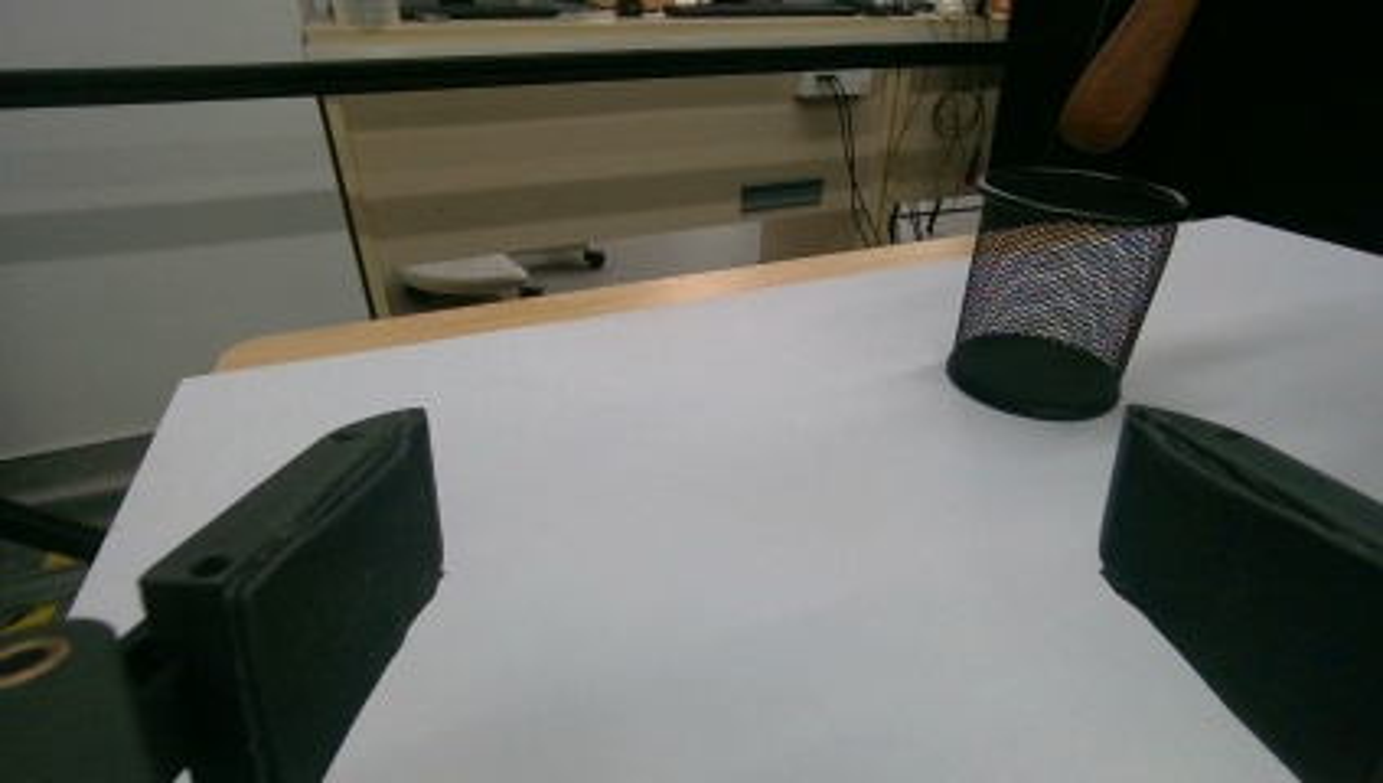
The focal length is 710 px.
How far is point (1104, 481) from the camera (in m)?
0.29
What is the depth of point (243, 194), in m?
1.15
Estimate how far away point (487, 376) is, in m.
0.37
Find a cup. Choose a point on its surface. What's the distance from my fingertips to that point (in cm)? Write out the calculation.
Where the fingertips would meet: at (752, 438), depth ≈ 11.4 cm
Cup: at (1078, 226), depth ≈ 28.8 cm
Ahead = object depth - fingertip depth = 28.8 - 11.4 = 17.4 cm
Right of the fingertips ≈ 14.8 cm
Down from the fingertips ≈ -7.5 cm
Straight-line distance = √(ahead² + right² + down²) = √(17.4² + 14.8² + (-7.5)²) = 24.0 cm
